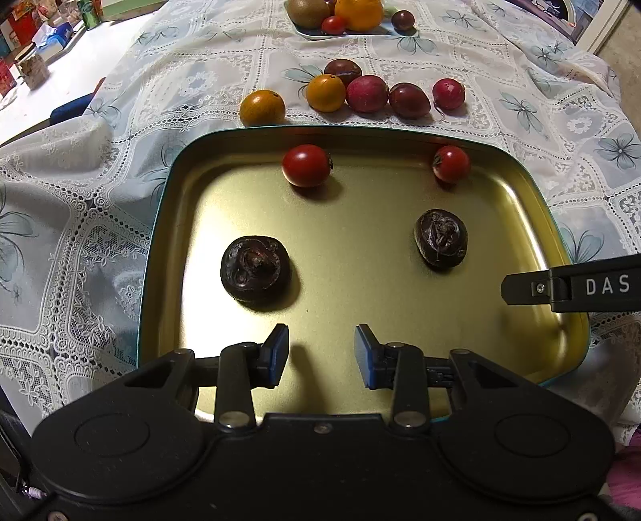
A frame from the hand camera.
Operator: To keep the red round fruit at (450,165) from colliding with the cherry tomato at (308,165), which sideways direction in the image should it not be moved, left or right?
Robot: left
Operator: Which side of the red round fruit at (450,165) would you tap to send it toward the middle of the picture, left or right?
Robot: right
